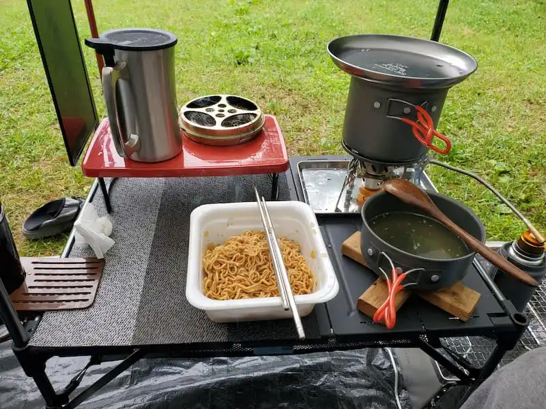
To fit around the white plastic container, the fingers should spread 7.2in.
The bigger of the two, the stainless steel thermos @ (140, 92) or the pot lid @ (400, 60), is the pot lid.
The true length of the wooden ladle, not its pixel size, is 9.1in.
The distance from the white plastic container @ (241, 221) to the pot lid @ (400, 60) is 13.2in.
